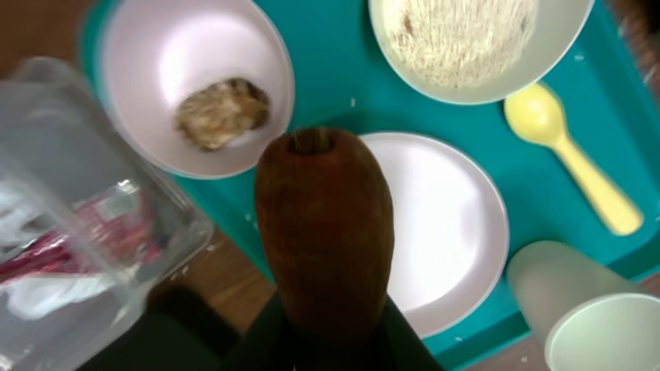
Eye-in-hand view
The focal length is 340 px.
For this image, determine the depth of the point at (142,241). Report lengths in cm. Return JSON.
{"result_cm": 26.9}
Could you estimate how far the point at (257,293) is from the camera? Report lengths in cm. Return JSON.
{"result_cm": 31.4}
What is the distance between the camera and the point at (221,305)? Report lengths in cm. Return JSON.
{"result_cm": 32.2}
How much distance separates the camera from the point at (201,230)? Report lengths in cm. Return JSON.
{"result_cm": 28.8}
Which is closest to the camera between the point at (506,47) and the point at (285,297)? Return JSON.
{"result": "point at (285,297)"}
